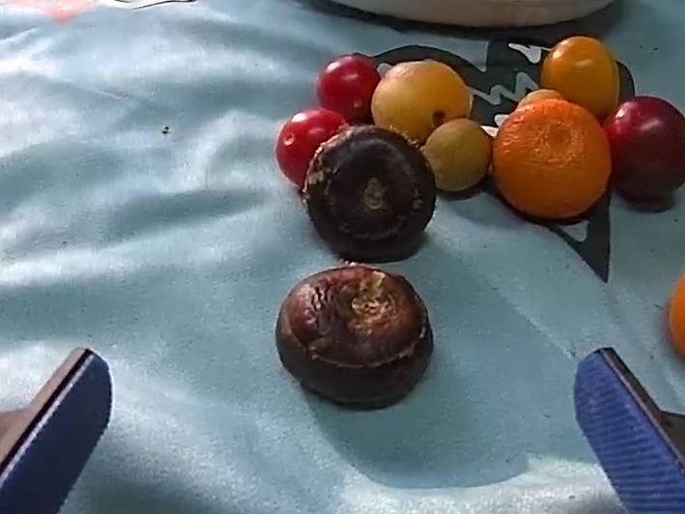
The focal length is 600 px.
Looking at the picture, what's the actual width of the dark fruit at [353, 328]? Report lengths in centimeters. Roughly is fine. -> 4 centimeters
Tell me how far into the scene the cherry tomato at [310, 128] sits, measured from the camera. Report lengths in centimeters. Roughly is fine. -> 21 centimeters
